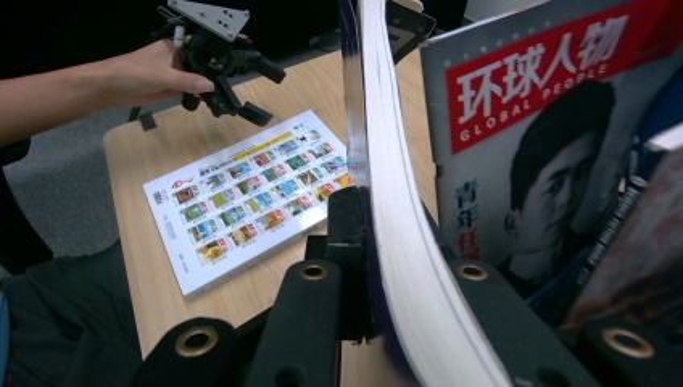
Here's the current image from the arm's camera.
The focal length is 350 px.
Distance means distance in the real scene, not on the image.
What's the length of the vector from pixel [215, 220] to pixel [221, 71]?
About 185 millimeters.
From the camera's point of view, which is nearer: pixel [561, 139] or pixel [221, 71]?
Pixel [561, 139] is in front.
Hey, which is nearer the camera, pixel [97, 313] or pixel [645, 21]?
The closer one is pixel [645, 21].
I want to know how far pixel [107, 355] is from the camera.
401 millimeters or so.
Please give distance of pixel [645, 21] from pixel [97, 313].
Best guess: 603 millimeters.
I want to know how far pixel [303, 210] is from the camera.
Pixel [303, 210] sits about 420 millimeters away.
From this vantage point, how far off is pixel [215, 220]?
Pixel [215, 220] sits about 419 millimeters away.
